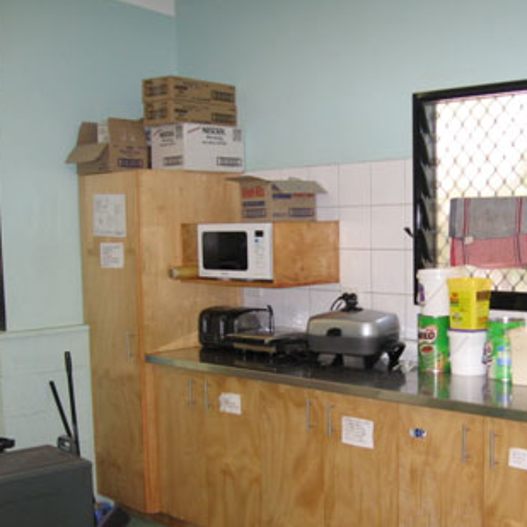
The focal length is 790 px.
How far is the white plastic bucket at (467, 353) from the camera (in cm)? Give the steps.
Opposite edges: (467, 330), (467, 377)
Actual span ≈ 18.7 cm
Span in the image = 377 - 330 = 47 px
Distance from the camera = focal length × actual span / span in the image = 790 × 18.7 / 47 = 314.3 cm
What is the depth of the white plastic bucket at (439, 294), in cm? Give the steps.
Opposite edges: (416, 275), (465, 275)
Actual span ≈ 20.5 cm
Span in the image = 465 - 416 = 49 px
Distance from the camera = focal length × actual span / span in the image = 790 × 20.5 / 49 = 330.5 cm
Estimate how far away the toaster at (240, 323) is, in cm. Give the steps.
Opposite edges: (197, 327), (274, 327)
Actual span ≈ 38.0 cm
Span in the image = 274 - 197 = 77 px
Distance from the camera = focal length × actual span / span in the image = 790 × 38.0 / 77 = 389.9 cm
